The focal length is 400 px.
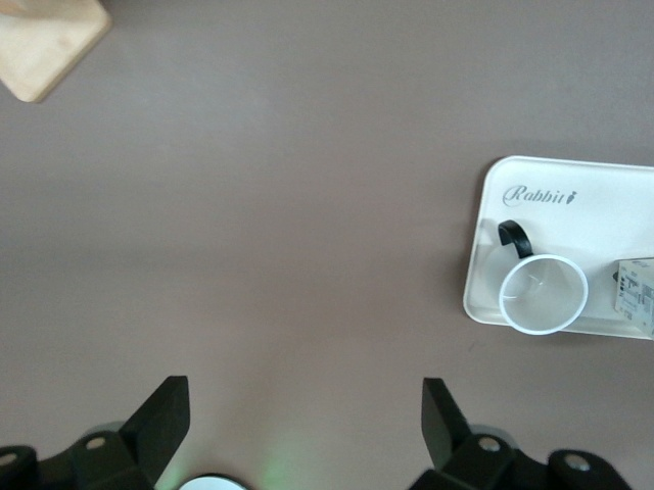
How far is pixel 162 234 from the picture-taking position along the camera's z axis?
54.0cm

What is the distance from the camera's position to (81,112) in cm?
50.3

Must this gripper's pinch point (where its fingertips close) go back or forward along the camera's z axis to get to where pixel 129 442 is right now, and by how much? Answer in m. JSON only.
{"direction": "back", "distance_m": 0.051}

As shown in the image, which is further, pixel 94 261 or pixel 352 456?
pixel 352 456

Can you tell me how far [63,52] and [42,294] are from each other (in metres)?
0.34

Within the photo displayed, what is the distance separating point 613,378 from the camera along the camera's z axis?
0.55m

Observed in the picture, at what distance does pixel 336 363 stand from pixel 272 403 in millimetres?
123

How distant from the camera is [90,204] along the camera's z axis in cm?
53.6

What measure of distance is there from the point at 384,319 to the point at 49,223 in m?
0.49

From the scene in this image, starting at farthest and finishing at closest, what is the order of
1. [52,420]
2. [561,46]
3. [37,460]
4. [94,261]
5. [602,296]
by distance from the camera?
1. [52,420]
2. [94,261]
3. [602,296]
4. [561,46]
5. [37,460]

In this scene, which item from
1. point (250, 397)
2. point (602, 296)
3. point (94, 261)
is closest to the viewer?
point (602, 296)

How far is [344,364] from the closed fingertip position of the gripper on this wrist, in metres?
0.42

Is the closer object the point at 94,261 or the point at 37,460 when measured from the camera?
the point at 37,460

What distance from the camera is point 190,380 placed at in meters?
0.60

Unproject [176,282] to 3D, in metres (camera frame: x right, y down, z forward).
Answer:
(-0.217, 0.047, 0.558)

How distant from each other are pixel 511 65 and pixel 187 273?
1.595 feet

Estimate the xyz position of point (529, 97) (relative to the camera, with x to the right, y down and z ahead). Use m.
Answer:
(0.233, -0.178, 0.459)

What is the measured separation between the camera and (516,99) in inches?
18.13

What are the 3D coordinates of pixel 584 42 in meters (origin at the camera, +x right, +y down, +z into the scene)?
(0.284, -0.232, 0.439)

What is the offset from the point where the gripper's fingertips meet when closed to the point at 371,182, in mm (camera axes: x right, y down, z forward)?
(62, -147, 335)

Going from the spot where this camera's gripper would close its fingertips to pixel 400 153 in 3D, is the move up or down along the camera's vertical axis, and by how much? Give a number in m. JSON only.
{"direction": "up", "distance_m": 0.180}

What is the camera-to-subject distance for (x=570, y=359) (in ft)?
1.79

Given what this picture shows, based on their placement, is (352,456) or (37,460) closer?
(37,460)

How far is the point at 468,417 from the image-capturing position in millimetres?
583

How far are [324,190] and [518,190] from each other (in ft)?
0.79

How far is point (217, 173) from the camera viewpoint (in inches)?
20.12

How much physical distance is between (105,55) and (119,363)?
434 millimetres
